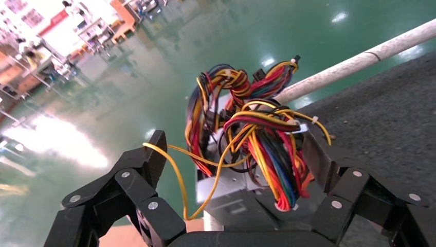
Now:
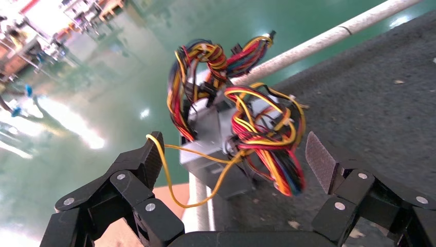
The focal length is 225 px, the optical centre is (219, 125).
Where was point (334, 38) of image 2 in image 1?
[361, 64]
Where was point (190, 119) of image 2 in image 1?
[208, 150]
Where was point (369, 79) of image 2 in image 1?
[403, 108]
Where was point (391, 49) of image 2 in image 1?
[425, 76]
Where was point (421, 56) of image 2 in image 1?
out of view
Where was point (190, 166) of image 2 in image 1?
[207, 205]
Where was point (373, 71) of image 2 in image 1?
[406, 100]
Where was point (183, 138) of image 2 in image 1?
[200, 172]
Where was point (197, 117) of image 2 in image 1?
[217, 148]
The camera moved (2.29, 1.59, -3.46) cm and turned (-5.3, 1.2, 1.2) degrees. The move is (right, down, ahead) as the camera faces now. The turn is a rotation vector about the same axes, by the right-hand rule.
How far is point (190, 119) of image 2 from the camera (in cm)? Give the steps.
Same point in image 1: (208, 150)
Lens distortion: small
Without the rotation = (208, 150) rotated by (5.3, -1.2, -1.2) degrees = (204, 129)
Disparity in x = 204 - 190 = 14 px
Pixels from centre = 204 - 219 = -15 px
Depth = (focal length * move right - pixels from centre * move ahead) / disparity = (225 * 2.29 - (-15) * (-3.46)) / 14 = (515.25 - 51.9) / 14 = 463.35 / 14 = 33.1 cm
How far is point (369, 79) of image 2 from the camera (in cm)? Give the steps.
Same point in image 1: (403, 108)
Lens distortion: small
Without the rotation = (403, 108) rotated by (5.3, -1.2, -1.2) degrees = (397, 84)
Disparity in x = 397 - 369 = 28 px
Pixels from centre = 397 - 219 = 178 px
Depth = (focal length * move right - pixels from centre * move ahead) / disparity = (225 * 2.29 - 178 * (-3.46)) / 28 = (515.25 - (-615.88)) / 28 = 1131.13 / 28 = 40.4 cm
